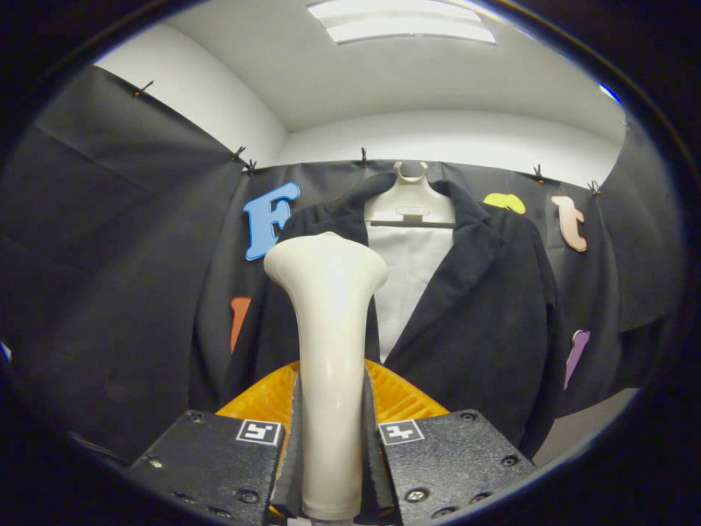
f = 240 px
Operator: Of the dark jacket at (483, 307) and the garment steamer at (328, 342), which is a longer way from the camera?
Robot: dark jacket
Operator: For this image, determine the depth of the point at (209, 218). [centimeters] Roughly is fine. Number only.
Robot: 79
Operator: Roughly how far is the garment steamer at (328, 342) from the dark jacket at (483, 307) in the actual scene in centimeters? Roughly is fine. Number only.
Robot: 19
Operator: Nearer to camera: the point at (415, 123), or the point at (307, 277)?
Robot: point at (307, 277)
